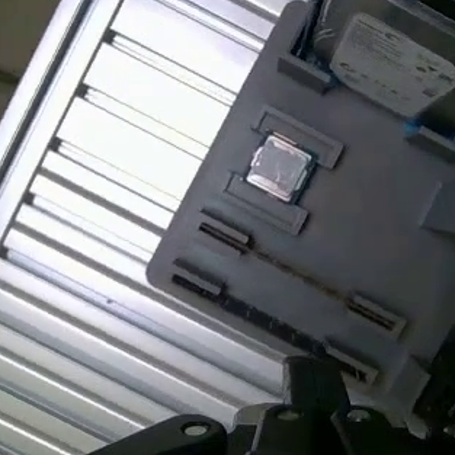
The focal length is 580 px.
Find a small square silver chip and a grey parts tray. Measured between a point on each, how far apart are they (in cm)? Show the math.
Small square silver chip: pixel (279, 167), depth ≈ 35.5 cm
Grey parts tray: pixel (335, 269), depth ≈ 36.8 cm
Offset across the image ≈ 7.3 cm
Depth offset = 36.8 − 35.5 = 1.3 cm
Total distance = √(offset across the image² + depth offset²) = √(7.3² + 1.3²) = 7.4 cm
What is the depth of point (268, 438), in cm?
10.3
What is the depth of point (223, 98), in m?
0.373
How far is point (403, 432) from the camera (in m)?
0.108
